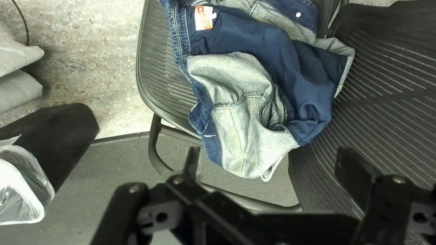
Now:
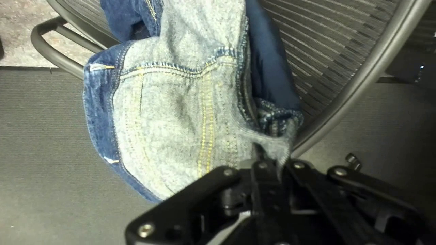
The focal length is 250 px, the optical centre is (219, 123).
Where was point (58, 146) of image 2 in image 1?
hidden
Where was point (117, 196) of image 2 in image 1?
hidden
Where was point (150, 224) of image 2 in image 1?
on the gripper
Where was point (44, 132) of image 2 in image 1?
hidden
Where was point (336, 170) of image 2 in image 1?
on the gripper
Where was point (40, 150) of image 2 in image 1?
hidden
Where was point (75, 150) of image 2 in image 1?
hidden
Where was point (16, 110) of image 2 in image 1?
[115, 172]
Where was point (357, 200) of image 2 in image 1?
on the gripper
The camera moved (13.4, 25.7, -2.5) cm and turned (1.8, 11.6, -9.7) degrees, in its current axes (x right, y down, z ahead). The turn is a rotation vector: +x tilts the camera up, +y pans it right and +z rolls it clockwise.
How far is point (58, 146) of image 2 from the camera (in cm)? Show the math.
Match in image 1: hidden, so can't triangulate
Estimated depth ≈ 134.0 cm
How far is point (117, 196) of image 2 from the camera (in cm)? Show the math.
Match in image 1: hidden, so can't triangulate
Estimated depth ≈ 151.7 cm
